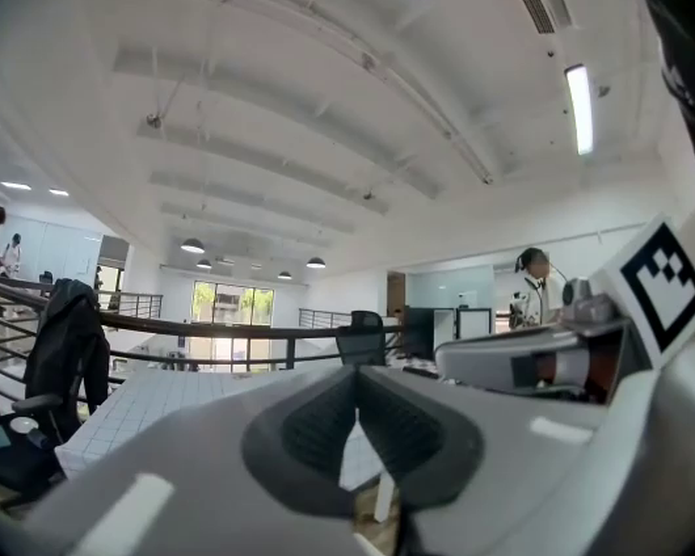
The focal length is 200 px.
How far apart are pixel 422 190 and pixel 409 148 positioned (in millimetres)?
930

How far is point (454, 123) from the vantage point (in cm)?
183.1

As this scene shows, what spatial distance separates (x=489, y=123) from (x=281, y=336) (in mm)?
3234

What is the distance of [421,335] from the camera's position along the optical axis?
5.770 feet

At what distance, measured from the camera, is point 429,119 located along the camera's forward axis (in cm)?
182.7

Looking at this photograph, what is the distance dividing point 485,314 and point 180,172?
517.8cm

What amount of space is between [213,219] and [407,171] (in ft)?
14.129

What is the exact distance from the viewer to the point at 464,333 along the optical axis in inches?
69.61

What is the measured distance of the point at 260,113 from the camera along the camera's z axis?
1.968 metres

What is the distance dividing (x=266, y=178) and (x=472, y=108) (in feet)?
11.215

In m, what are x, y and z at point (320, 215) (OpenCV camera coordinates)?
(-0.655, -1.512, 4.638)

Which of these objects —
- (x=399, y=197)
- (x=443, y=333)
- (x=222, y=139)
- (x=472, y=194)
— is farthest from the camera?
(x=399, y=197)

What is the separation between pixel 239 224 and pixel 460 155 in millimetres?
4807

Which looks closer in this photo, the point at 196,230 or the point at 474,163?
the point at 474,163

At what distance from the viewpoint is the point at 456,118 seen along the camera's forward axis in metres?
1.760

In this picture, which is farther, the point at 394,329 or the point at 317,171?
the point at 317,171

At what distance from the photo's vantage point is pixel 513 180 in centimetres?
250.5

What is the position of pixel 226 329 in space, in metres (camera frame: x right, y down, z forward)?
(-0.789, 0.344, 1.165)

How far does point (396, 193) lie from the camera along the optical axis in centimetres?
369.8

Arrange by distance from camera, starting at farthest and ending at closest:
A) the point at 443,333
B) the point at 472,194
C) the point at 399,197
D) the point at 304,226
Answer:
the point at 304,226, the point at 399,197, the point at 472,194, the point at 443,333

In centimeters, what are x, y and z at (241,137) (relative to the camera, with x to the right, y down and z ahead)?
(-157.0, -206.3, 232.9)

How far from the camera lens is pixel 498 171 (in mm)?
2485

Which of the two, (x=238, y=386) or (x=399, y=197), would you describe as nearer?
(x=238, y=386)
